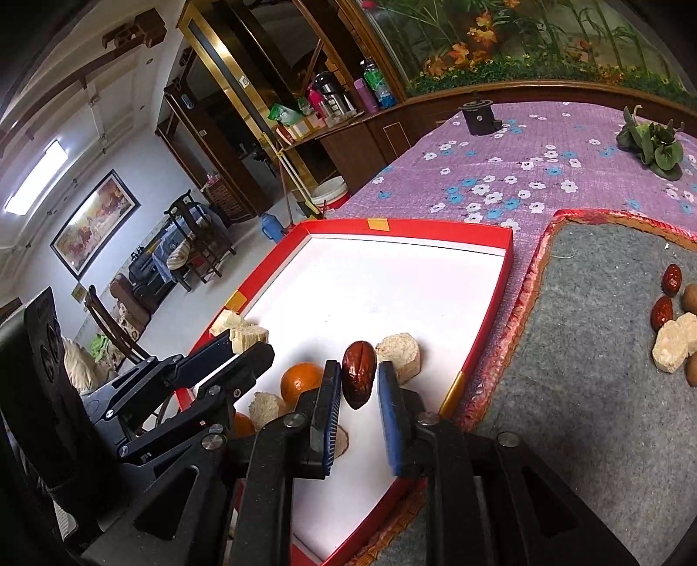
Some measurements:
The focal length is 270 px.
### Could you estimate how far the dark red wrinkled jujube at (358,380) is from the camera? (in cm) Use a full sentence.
The dark red wrinkled jujube at (358,380) sits 11.3 cm from the camera.

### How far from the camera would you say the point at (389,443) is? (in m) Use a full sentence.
The camera sees the point at (389,443) at a depth of 0.072 m.

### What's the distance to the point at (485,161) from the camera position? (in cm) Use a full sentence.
Measured from the camera, the point at (485,161) is 31.9 cm away.

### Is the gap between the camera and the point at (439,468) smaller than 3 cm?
no

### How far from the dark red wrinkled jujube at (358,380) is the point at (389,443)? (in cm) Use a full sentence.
The Euclidean distance from the point at (389,443) to the dark red wrinkled jujube at (358,380) measures 4.3 cm.

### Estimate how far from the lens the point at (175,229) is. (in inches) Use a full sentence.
In this image, the depth of the point at (175,229) is roughly 102.5 in.

